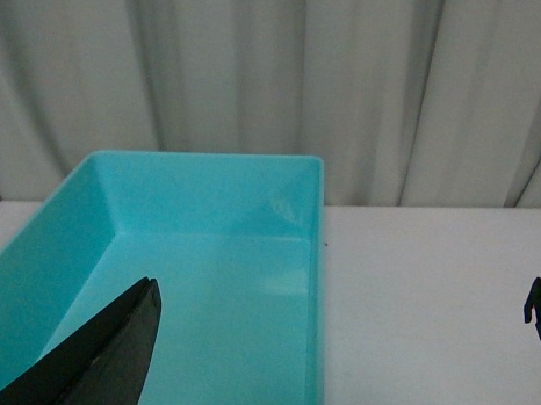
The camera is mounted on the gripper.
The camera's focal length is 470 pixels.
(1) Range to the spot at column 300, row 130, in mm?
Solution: 518 mm
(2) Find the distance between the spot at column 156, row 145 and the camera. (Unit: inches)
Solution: 20.7 in
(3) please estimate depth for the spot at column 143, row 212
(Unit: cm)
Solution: 51.8 cm
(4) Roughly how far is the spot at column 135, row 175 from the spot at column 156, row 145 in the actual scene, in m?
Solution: 0.052 m
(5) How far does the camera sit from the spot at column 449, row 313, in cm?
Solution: 42.9 cm
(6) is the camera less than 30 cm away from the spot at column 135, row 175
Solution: no
